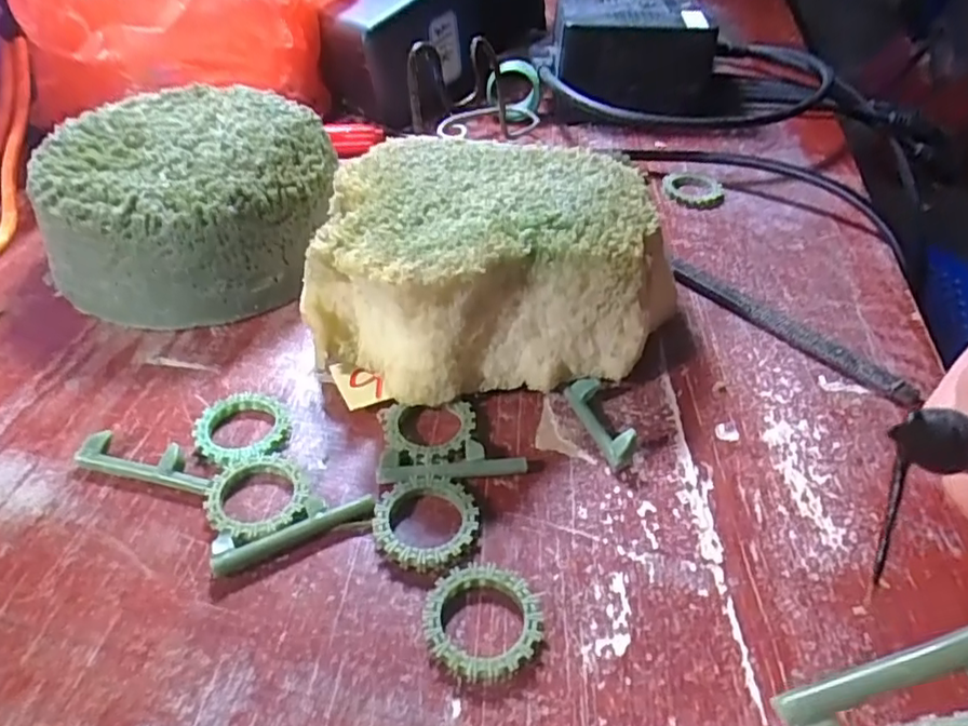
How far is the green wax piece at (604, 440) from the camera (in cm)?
19.1
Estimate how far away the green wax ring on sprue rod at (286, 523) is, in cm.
17.4
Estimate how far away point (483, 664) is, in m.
0.146
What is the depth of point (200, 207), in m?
0.222
